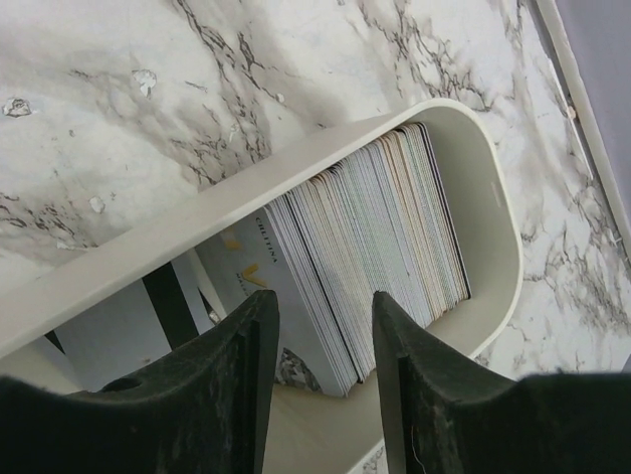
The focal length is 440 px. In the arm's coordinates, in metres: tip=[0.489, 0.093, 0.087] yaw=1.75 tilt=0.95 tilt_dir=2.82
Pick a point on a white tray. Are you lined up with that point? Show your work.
White tray: at (323, 428)
Spot straight below the gripper: (304, 293)
Offset right in the picture: about 0.006 m
Offset up in the picture: about -0.053 m
Picture right, in the arm's axes = (cos(yaw), sin(yaw)) = (cos(1.75), sin(1.75)) = (-0.178, 0.984)
Picture up, in the arm's axes = (-sin(yaw), cos(yaw)) = (-0.984, -0.178)
Move = offset right * picture right + offset up * picture up = 0.006 * (-0.178, 0.984) + (-0.053) * (-0.984, -0.178) = (0.051, 0.015) m
Goal = tip + move = (0.489, 0.093) + (0.051, 0.015) = (0.540, 0.108) m
Distance to move = sqrt(0.051^2 + 0.015^2) = 0.053 m
Lined up (within 0.02 m)? 0.053 >= 0.02, so no
